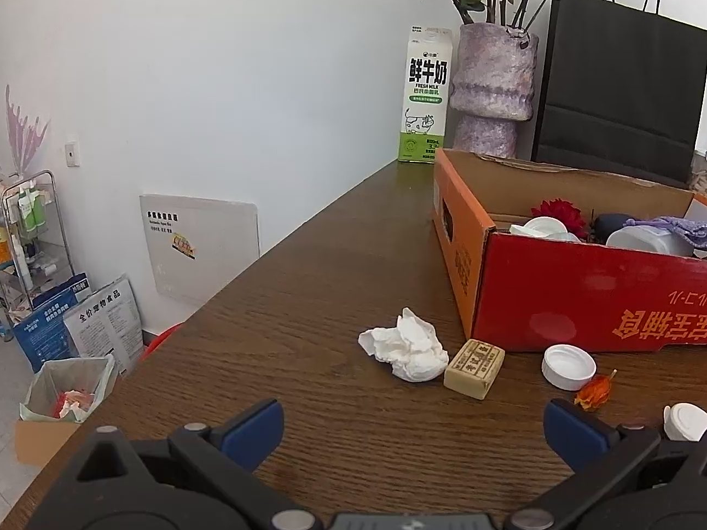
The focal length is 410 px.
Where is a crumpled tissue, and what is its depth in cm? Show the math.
Pixel: (409, 344)
Edge pixels: (385, 328), (443, 373)
Size in pixels = √((443 - 385)² + (373 - 328)²) = 73 px
Physical size ≈ 3.6 cm
Distance from the camera = focal length · physical size / size in pixels = 410 · 3.6 / 73 = 20.2 cm
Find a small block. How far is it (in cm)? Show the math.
Pixel: (474, 369)
Edge pixels: (452, 359), (496, 377)
Size in pixels = √((496 - 452)² + (377 - 359)²) = 48 px
Physical size ≈ 2.3 cm
Distance from the camera = focal length · physical size / size in pixels = 410 · 2.3 / 48 = 19.6 cm
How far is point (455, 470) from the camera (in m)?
0.157
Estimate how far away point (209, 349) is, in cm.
20.7
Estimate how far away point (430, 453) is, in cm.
16.4
